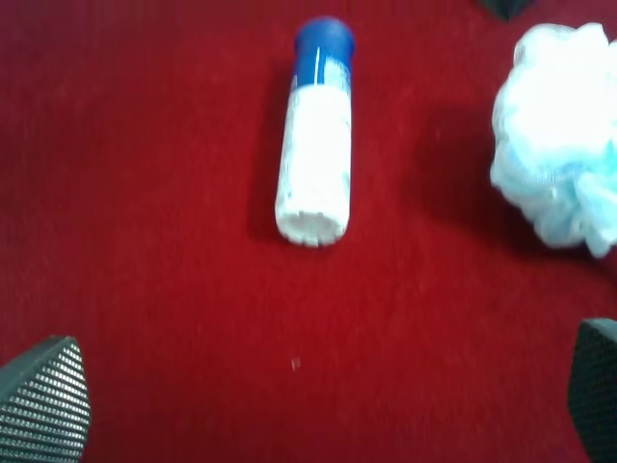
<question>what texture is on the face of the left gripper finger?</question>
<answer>fine parallel ridges</answer>
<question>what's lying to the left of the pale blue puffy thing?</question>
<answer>a white bottle with a blue cap</answer>
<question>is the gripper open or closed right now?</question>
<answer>The gripper is open, with its fingers wide apart.</answer>
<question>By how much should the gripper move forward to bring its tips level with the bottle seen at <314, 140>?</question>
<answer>approximately 292 millimetres</answer>
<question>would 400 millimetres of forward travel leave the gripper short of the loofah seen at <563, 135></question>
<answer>no</answer>
